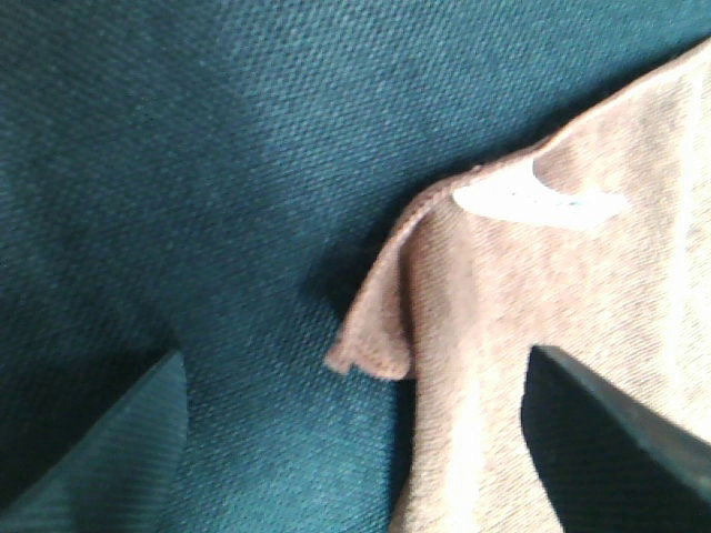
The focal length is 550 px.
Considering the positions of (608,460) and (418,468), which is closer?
(608,460)

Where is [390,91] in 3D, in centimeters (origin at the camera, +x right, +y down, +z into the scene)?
(0.8, -3.2, 11.7)

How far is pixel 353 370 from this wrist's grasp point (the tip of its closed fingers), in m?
0.007

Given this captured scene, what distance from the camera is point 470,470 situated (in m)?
0.14

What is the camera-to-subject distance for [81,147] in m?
0.10

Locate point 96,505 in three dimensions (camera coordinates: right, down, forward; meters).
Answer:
(-0.038, 0.039, 0.082)

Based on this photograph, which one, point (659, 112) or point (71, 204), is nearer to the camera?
point (71, 204)

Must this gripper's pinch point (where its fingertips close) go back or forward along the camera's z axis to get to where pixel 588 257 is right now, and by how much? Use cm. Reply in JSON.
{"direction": "forward", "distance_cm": 2.8}

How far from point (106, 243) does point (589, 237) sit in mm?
118

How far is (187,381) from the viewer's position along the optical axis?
116 millimetres

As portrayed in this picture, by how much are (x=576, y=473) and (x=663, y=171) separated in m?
0.10

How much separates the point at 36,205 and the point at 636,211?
145 millimetres

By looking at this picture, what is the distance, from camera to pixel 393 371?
0.13 meters

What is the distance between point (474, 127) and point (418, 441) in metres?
0.08

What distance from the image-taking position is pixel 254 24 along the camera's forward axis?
4.09 inches

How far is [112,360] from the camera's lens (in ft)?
0.35

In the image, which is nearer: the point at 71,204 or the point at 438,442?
the point at 71,204

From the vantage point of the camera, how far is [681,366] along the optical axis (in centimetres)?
17.2

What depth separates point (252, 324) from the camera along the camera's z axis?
0.12 metres

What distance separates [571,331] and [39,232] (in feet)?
0.42

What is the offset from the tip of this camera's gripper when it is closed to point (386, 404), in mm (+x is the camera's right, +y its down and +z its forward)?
(8, 7, 12)

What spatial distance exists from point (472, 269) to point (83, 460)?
0.297ft

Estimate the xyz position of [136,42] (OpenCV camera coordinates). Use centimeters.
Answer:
(-3.8, -3.5, 9.7)

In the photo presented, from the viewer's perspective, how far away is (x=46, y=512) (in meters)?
0.07

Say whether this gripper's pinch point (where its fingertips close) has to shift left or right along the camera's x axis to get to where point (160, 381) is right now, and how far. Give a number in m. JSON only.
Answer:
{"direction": "left", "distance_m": 0.036}
